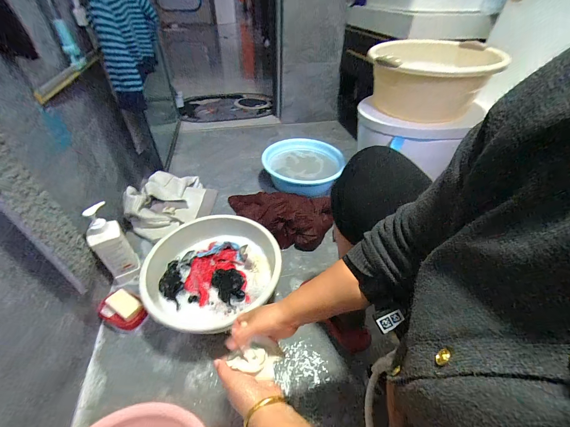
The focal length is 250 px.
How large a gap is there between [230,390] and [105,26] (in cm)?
100.4

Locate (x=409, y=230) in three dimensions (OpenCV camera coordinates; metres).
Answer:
(0.162, 0.022, 0.326)

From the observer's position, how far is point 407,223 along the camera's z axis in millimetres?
331

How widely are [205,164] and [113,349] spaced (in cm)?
94.5

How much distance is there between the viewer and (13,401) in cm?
45.3

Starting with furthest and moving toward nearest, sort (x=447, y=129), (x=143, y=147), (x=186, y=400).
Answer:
(x=143, y=147), (x=447, y=129), (x=186, y=400)

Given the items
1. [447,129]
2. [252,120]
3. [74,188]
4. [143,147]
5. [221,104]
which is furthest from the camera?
[221,104]

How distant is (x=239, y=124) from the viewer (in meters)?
1.77

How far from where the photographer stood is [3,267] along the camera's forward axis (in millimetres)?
473

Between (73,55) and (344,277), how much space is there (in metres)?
1.02

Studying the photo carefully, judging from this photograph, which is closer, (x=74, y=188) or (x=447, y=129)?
(x=74, y=188)

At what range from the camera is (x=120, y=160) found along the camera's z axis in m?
1.13

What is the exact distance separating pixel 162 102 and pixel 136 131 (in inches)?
30.80

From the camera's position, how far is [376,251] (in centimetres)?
36.5

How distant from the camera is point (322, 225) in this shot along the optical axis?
0.99m

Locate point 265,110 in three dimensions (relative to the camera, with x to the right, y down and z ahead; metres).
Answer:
(-0.152, -0.807, 1.987)

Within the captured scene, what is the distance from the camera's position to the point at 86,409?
0.60 m

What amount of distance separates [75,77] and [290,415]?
1.07 m

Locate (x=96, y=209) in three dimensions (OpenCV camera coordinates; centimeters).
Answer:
(-51.7, -1.1, 69.5)

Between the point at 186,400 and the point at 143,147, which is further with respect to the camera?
the point at 143,147

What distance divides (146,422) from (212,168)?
1.07m

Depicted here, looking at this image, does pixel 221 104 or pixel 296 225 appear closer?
pixel 296 225

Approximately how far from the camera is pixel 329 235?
3.301ft
